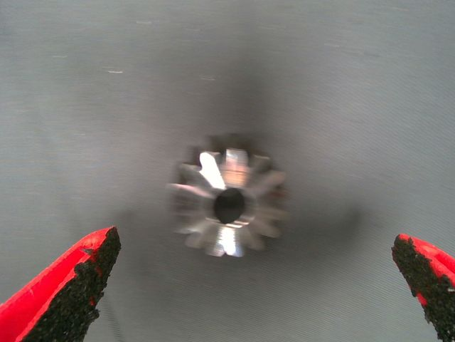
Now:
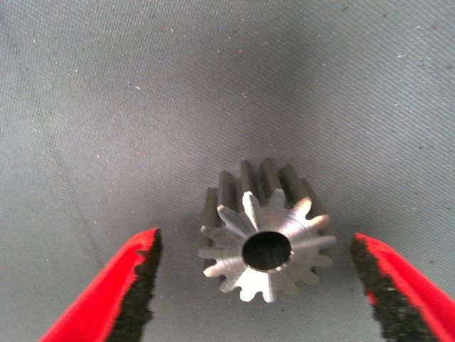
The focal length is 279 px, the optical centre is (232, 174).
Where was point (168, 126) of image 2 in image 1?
[145, 105]
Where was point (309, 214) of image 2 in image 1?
[267, 170]
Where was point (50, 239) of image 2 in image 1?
[35, 216]
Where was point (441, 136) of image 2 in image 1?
[377, 113]
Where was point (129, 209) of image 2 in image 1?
[109, 184]
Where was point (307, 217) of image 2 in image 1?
[265, 173]
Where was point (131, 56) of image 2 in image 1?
[112, 44]
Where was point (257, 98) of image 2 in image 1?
[220, 80]
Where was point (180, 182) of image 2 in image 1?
[156, 156]
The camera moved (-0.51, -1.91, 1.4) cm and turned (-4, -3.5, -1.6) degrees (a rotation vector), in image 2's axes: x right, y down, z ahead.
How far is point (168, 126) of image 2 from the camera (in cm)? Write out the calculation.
Same point in image 1: (145, 105)
Lens distortion: small
Without the rotation = (145, 105) rotated by (4, 3.5, 1.6) degrees = (164, 83)
Disparity in y = 83 − 126 = -43 px
Pixels from centre = 83 − 174 = -91 px
Depth = (focal length × move down − pixels from centre × move ahead) / disparity = (279 × (-1.91) − (-91) × 1.4) / (-43) = (-532.89 − (-127.4)) / (-43) = -405.49 / (-43) = 9.4 cm
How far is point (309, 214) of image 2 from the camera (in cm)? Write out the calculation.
Same point in image 1: (267, 170)
Lens distortion: small
Without the rotation = (267, 170) rotated by (4, 3.5, 1.6) degrees = (285, 152)
Disparity in y = 152 − 214 = -62 px
Pixels from centre = 152 − 174 = -22 px
Depth = (focal length × move down − pixels from centre × move ahead) / disparity = (279 × (-1.91) − (-22) × 1.4) / (-62) = (-532.89 − (-30.8)) / (-62) = -502.09 / (-62) = 8.1 cm
